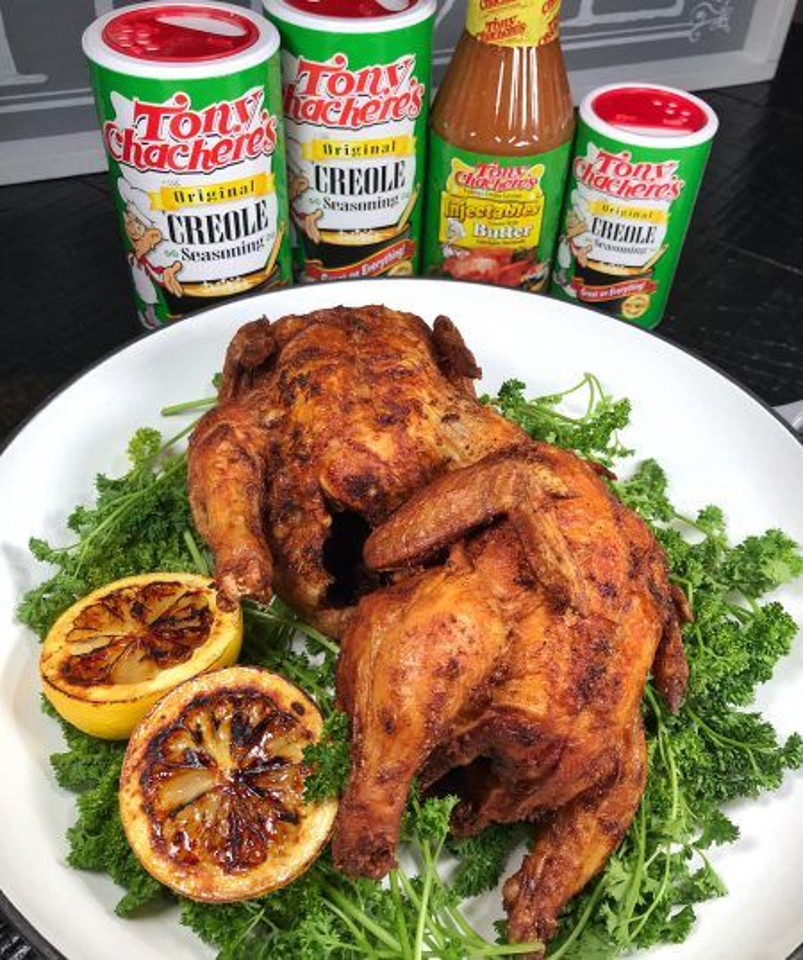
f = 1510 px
the bottle label at 197,186 width:
0.07 meters
width across the tony chachere's seasoning container at 630,197:
0.06 meters
the charred lemon half at 225,786 measured width:
0.07 meters
Euclidean the charred lemon half at 225,786–the tony chachere's seasoning container at 630,197:
0.33 meters
camera depth of the bottle label at 197,186:
0.63 meters
